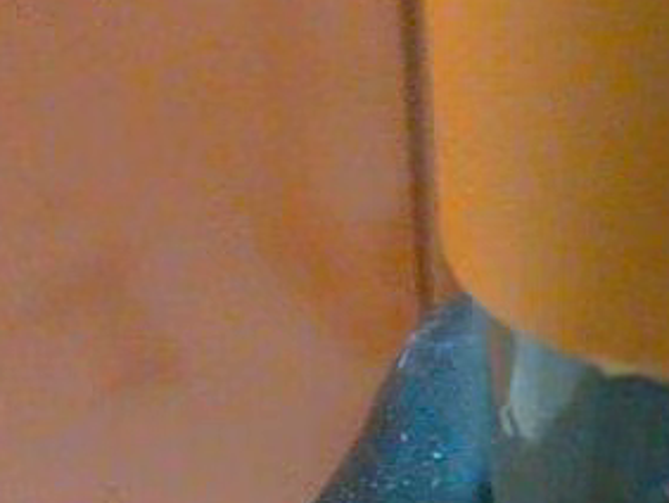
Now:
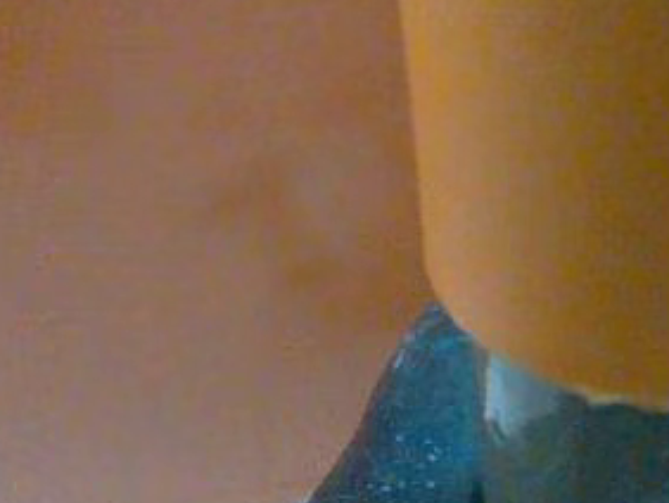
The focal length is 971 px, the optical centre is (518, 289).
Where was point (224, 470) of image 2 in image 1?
out of view
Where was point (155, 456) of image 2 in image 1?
out of view
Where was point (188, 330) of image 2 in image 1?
[7, 447]
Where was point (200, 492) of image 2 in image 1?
out of view
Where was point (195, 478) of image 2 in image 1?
out of view
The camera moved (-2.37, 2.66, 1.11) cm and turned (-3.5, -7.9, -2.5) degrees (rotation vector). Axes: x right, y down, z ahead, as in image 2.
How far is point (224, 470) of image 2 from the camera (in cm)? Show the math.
Same point in image 1: out of view, so can't triangulate
Estimated depth ≈ 92.1 cm
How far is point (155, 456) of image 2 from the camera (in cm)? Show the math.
Same point in image 1: out of view, so can't triangulate
Estimated depth ≈ 88.6 cm
